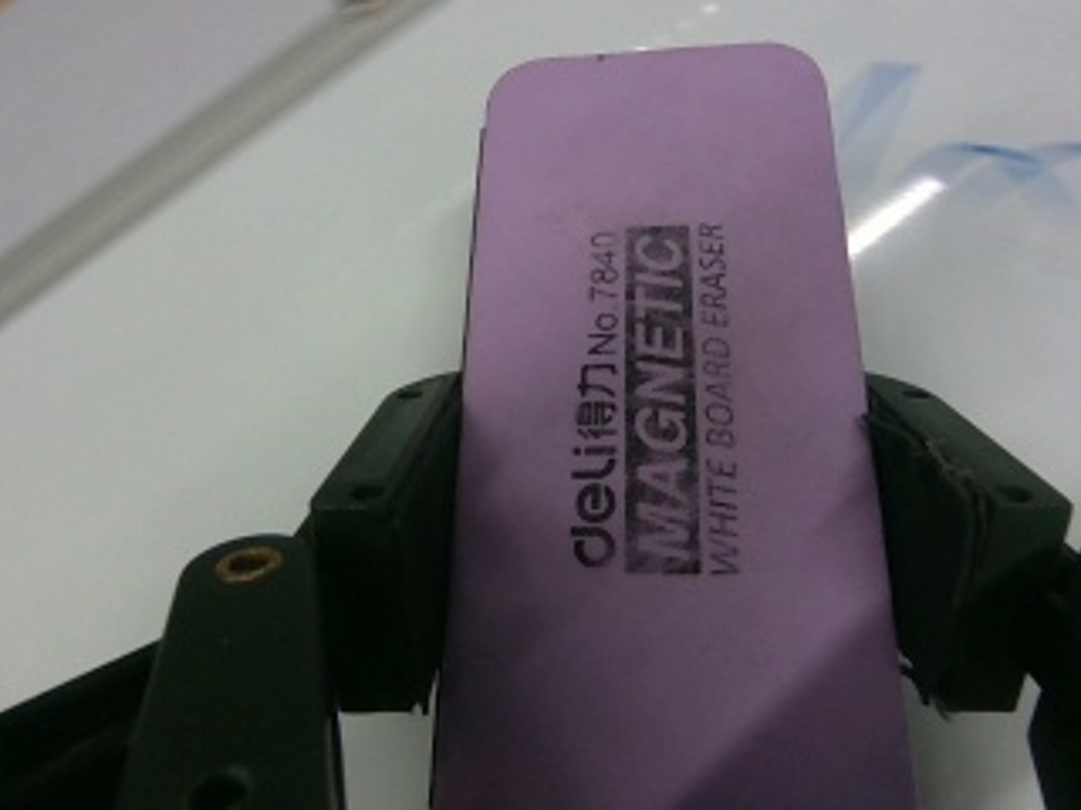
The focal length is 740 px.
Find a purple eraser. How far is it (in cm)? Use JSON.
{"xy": [670, 673], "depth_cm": 7.4}
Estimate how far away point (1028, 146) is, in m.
0.124
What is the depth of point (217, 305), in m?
0.151
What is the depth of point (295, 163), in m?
0.159
